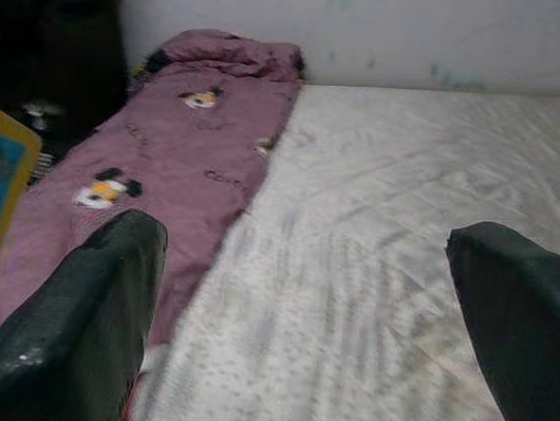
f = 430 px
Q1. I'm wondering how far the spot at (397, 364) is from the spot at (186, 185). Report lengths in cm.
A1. roughly 49 centimeters

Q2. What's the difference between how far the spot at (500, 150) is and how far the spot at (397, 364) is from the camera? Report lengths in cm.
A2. Roughly 45 centimeters farther from the camera.

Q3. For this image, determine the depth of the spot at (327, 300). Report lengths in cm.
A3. Close to 59 centimeters.

